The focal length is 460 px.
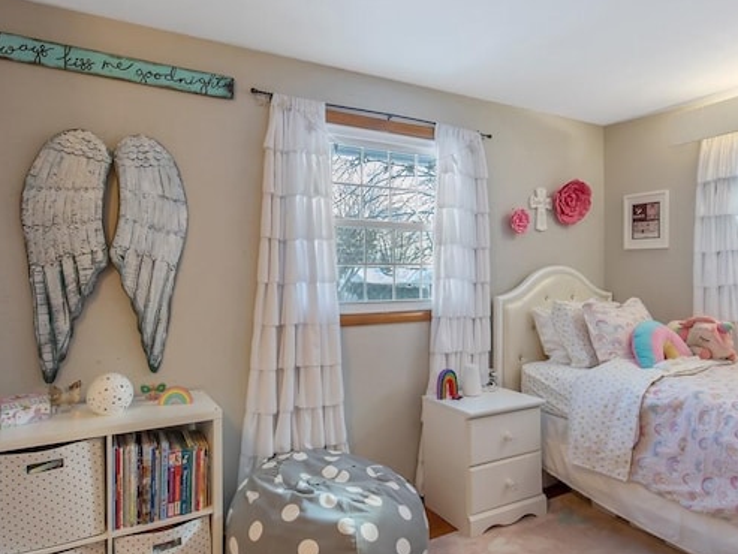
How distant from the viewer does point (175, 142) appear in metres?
2.03

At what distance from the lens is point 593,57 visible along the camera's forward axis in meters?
2.27

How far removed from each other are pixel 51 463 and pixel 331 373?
45.1 inches

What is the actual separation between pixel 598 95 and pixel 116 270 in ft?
9.12

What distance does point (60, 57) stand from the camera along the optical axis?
182 cm

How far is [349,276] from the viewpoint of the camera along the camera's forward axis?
2498 millimetres

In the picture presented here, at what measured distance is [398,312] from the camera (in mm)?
2561

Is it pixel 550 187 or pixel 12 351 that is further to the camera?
pixel 550 187

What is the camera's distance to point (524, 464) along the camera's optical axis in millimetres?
2357

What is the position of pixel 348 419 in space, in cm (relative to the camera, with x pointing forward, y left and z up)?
(241, 11, -75)

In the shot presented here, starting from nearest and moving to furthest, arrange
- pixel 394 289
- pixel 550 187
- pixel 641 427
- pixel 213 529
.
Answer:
pixel 213 529
pixel 641 427
pixel 394 289
pixel 550 187

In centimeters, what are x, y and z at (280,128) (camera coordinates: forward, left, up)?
(219, 42, 70)

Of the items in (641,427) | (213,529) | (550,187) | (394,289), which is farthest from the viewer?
(550,187)

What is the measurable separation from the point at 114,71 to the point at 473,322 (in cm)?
215

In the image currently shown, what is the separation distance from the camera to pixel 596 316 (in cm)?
259

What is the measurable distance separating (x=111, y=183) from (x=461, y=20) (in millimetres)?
1601

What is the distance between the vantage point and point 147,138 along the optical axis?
1945 mm

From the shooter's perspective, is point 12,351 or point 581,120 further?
point 581,120

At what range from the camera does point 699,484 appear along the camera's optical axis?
6.07ft

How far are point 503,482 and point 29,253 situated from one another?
2323 mm

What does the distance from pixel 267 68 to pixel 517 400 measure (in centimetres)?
208

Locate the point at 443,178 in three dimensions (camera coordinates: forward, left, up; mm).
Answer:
(2625, -427, 557)

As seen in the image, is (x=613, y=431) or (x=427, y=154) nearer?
(x=613, y=431)
